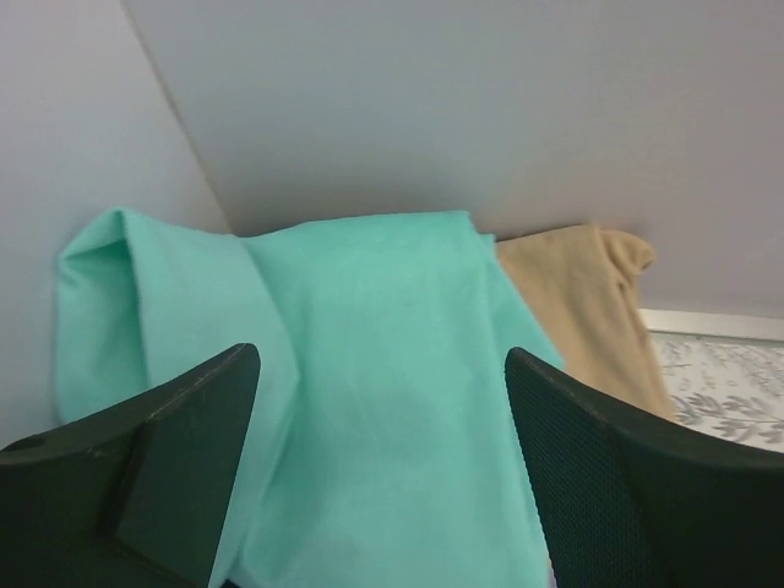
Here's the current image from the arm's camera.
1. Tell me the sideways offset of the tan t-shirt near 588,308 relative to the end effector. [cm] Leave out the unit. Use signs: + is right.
+12.8
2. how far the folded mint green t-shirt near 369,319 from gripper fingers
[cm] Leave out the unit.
9.3
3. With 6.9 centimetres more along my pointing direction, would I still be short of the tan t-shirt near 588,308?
yes
